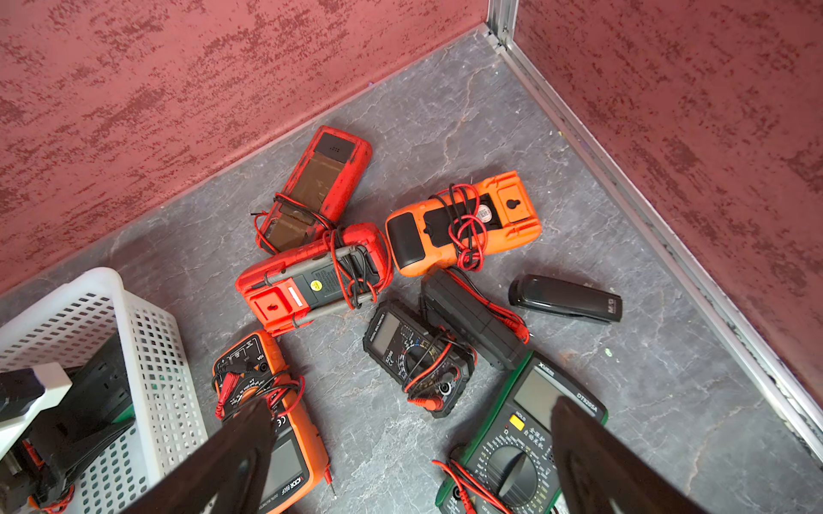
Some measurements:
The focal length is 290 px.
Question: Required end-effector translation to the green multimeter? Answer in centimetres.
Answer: About 9.3 centimeters to the right, 19.5 centimeters down and 10.0 centimeters forward.

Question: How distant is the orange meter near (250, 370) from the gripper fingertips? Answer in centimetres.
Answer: That's about 30.4 centimeters.

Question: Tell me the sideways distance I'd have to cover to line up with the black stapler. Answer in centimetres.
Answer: Should be 14.2 centimeters to the right.

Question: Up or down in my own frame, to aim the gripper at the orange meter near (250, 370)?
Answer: In the tool frame, the vertical direction toward the orange meter near (250, 370) is down.

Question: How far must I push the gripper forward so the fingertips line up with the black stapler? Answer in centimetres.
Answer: Looks like 18.0 centimeters.

